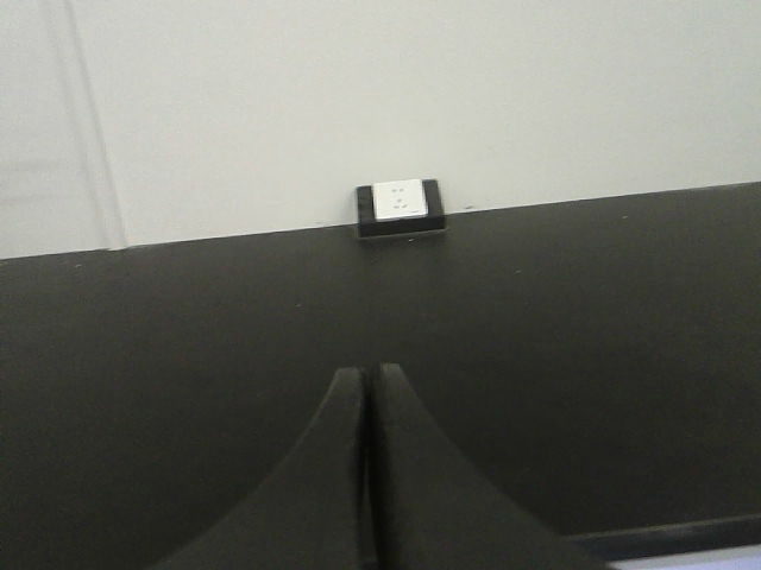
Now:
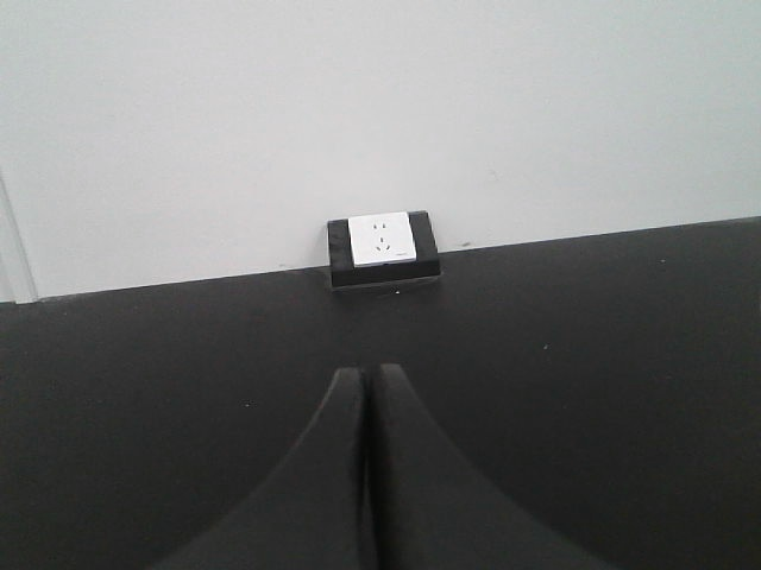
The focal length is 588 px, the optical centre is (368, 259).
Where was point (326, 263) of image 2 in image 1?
[355, 221]
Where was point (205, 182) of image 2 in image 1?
[259, 154]
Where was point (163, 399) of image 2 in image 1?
[238, 304]
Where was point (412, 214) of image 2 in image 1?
[424, 181]
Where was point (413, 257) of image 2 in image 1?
[424, 213]
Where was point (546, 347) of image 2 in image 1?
[521, 272]
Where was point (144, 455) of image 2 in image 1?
[231, 332]
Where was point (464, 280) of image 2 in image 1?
[464, 232]
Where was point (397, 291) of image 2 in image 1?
[411, 239]
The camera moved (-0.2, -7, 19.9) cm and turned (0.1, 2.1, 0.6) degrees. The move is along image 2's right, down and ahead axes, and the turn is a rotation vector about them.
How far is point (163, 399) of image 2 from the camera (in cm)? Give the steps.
In image 1: (238, 304)
Lens distortion: small
With the camera's turn undone = (238, 304) rotated by (-0.1, -2.1, -0.6) degrees = (216, 307)
Disparity in y = 307 − 399 = -92 px
Pixels from centre = 307 − 259 = 48 px
Depth = (focal length × move down − pixels from centre × move ahead) / disparity = (588 × (-7) − 48 × 19.9) / (-92) = (-4116 − 955.2) / (-92) = -5071.2 / (-92) = 55.1 cm
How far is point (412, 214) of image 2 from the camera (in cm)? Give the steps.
In image 1: (424, 181)
Lens distortion: small
With the camera's turn undone = (424, 181) rotated by (-0.1, -2.1, -0.6) degrees = (401, 182)
Disparity in y = 182 − 214 = -32 px
Pixels from centre = 182 − 259 = -77 px
Depth = (focal length × move down − pixels from centre × move ahead) / disparity = (588 × (-7) − (-77) × 19.9) / (-32) = (-4116 − (-1532.3)) / (-32) = -2583.7 / (-32) = 80.7 cm
